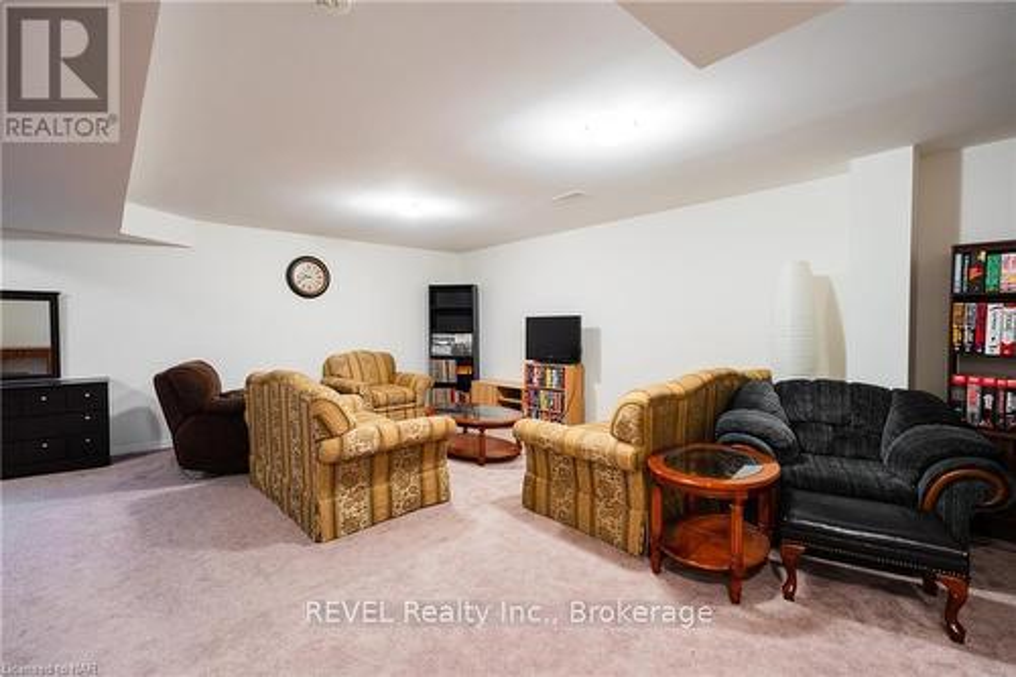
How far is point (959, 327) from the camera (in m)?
2.848
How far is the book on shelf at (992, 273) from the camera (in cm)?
272.7
